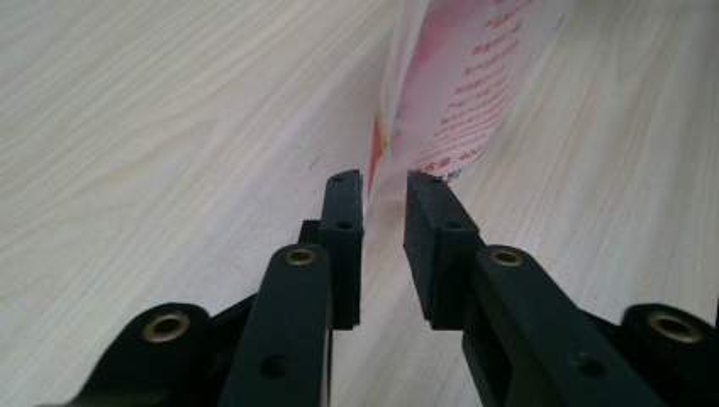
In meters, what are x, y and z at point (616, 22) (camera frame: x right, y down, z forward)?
(0.175, -0.123, 0.249)

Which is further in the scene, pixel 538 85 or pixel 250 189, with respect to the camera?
pixel 538 85

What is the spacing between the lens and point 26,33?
8.42 inches

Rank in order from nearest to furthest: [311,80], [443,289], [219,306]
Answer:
[443,289] < [219,306] < [311,80]

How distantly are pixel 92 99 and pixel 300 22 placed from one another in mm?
125

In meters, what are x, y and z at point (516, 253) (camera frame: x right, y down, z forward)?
(0.033, 0.010, 0.077)

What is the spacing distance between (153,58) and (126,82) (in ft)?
0.072

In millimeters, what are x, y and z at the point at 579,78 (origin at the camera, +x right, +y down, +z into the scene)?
(131, -75, 218)

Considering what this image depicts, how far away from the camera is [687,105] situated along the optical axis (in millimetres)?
212

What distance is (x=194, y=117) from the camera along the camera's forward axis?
188 mm

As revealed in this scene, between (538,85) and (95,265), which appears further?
(538,85)

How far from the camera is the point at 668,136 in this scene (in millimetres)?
199

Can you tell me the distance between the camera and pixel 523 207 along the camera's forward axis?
17.2 cm

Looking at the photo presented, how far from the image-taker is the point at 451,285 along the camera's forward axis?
83mm

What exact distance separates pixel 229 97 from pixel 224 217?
0.073 meters

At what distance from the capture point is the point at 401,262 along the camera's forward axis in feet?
0.511

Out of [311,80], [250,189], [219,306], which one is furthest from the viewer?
[311,80]

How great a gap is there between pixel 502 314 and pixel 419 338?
3.32 inches

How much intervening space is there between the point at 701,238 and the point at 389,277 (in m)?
0.147

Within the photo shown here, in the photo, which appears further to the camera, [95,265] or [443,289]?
[95,265]

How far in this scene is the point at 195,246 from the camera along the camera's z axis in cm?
15.4

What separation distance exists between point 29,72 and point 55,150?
0.062 meters

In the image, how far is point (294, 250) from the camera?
7.8 cm
